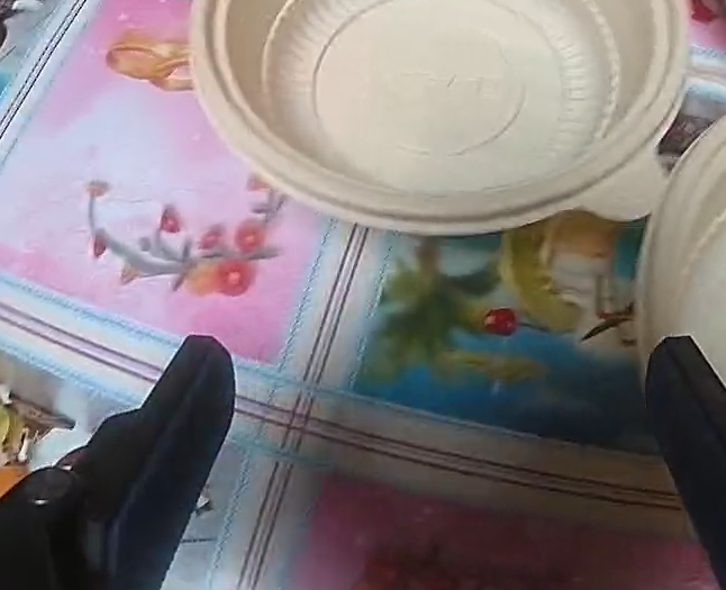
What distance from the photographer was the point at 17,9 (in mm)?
255

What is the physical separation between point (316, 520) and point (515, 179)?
0.379ft

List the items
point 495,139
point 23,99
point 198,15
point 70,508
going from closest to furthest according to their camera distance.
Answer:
point 70,508
point 198,15
point 495,139
point 23,99

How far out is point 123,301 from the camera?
20.2cm

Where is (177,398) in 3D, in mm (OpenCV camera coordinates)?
(-28, 16, 102)

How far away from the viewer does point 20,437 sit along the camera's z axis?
0.187 m

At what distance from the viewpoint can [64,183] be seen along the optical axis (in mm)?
219

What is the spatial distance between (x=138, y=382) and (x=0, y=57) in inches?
6.08

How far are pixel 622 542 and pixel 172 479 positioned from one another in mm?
123

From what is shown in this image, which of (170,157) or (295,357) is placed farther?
(170,157)

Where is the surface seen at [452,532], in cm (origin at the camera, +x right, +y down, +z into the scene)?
(2.1, 6.2, 17.0)

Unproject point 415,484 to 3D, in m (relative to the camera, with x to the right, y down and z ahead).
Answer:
(0.013, 0.050, 0.176)

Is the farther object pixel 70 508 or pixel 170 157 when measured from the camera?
pixel 170 157

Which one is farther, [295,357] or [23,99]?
[23,99]

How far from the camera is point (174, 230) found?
20.9 centimetres

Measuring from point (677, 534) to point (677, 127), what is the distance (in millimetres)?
131

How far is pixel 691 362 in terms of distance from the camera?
0.102 metres

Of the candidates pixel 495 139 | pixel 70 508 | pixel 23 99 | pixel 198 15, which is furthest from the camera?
pixel 23 99

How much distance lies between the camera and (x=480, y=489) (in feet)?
0.571

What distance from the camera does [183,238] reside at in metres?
0.208

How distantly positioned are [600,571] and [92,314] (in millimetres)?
160

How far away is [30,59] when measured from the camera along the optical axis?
24.3cm

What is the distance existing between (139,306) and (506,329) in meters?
0.107
